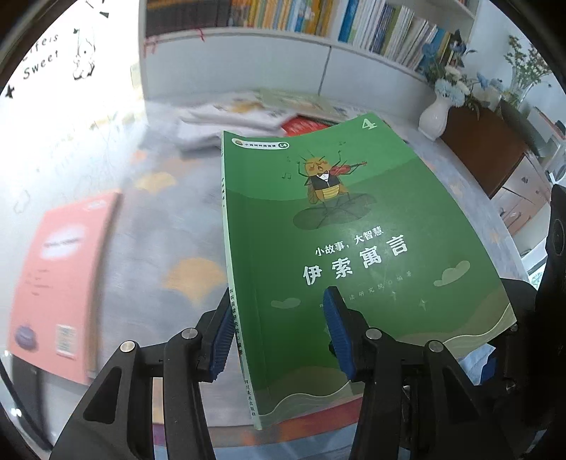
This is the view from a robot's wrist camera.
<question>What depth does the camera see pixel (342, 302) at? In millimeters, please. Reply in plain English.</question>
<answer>Looking through the camera, pixel (342, 302) is about 105 mm away.</answer>
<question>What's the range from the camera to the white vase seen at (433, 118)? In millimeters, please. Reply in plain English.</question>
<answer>From where the picture was taken, the white vase seen at (433, 118) is about 505 mm away.</answer>
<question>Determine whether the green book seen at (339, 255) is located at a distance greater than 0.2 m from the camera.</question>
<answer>No.</answer>
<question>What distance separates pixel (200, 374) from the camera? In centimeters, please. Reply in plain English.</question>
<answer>Relative to the camera, pixel (200, 374) sits at a depth of 6.4 cm.</answer>
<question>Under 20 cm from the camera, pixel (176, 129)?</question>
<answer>No.</answer>
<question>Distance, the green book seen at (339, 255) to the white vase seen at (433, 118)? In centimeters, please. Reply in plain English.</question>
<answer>distance from the green book seen at (339, 255) to the white vase seen at (433, 118) is roughly 70.0 cm</answer>
